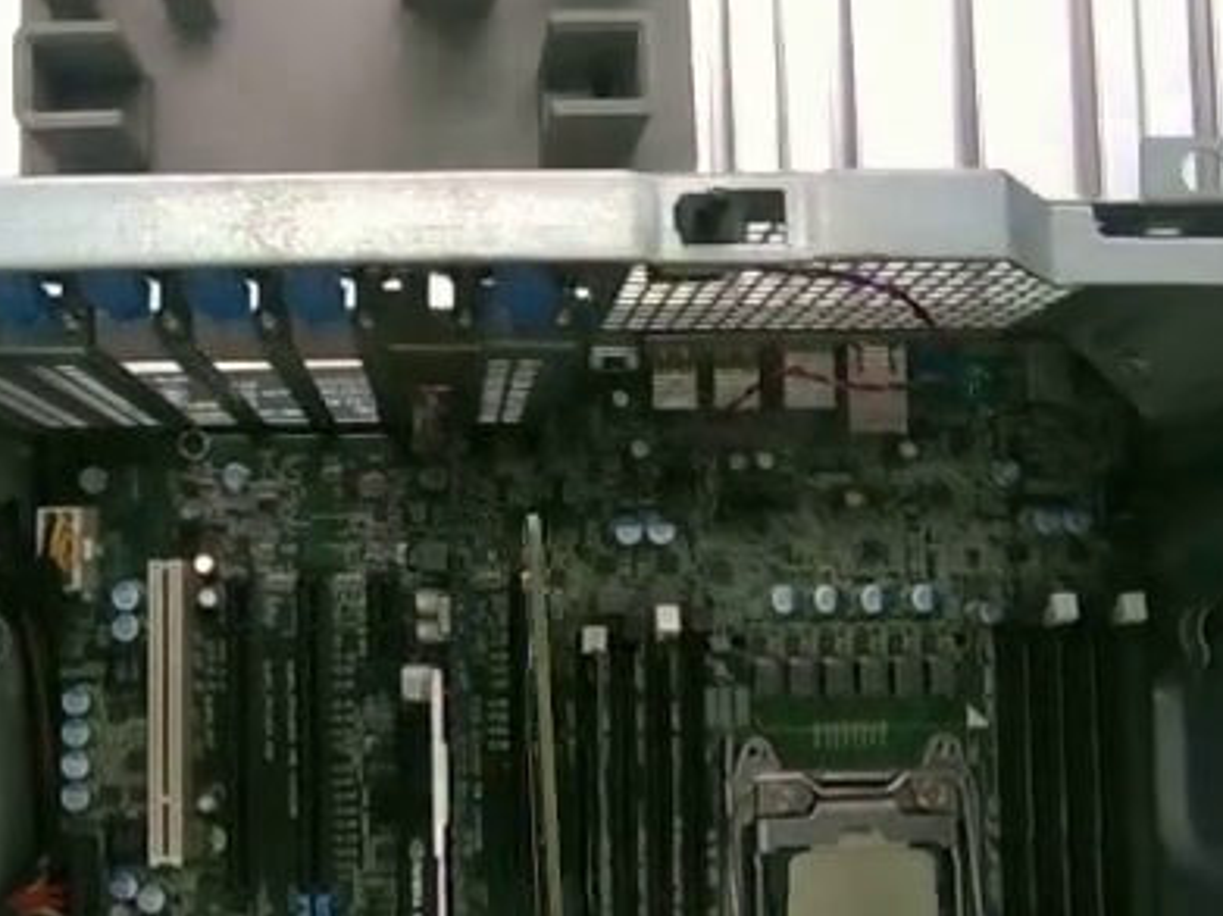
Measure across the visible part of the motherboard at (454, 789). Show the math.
Physical size ≈ 30.5 cm
Opposite edges: (59, 806), (1109, 762)
Size in pixels = √((1109 - 59)² + (806 - 762)²) = 1051 px
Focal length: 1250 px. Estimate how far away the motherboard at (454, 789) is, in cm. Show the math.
Distance = focal length · physical size / size in pixels = 1250 · 30.5 / 1051 = 36.3 cm
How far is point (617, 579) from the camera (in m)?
0.36
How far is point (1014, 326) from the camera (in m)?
0.33
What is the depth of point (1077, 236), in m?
0.24
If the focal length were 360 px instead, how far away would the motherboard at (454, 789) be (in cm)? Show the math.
Distance = focal length · physical size / size in pixels = 360 · 30.5 / 1051 = 10.4 cm
